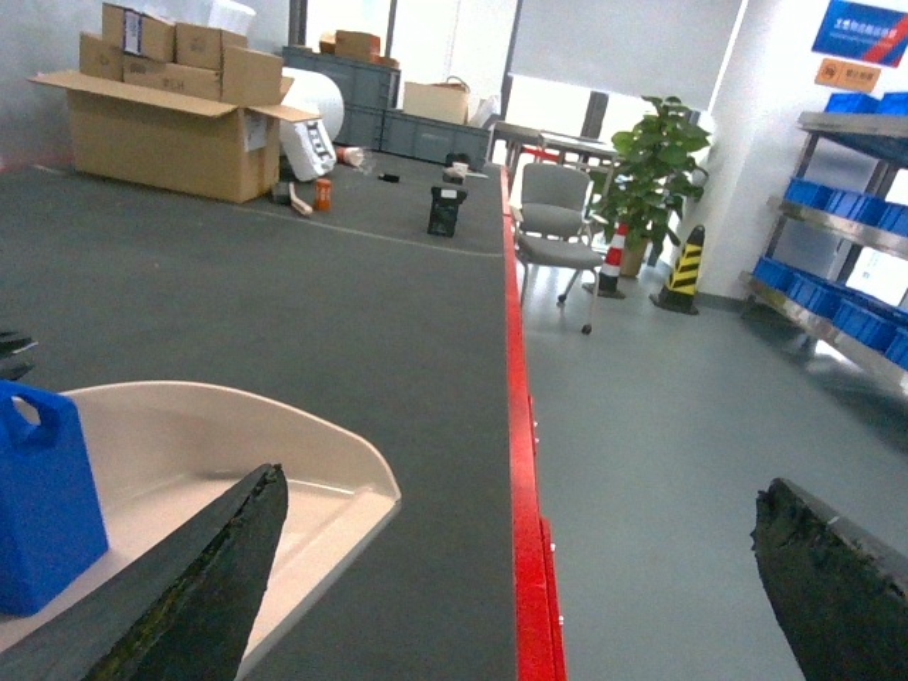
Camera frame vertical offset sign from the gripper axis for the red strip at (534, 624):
Down.
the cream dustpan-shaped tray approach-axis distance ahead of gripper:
178 mm.
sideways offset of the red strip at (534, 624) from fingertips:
45 mm to the right.
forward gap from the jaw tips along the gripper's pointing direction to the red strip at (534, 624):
215 mm.
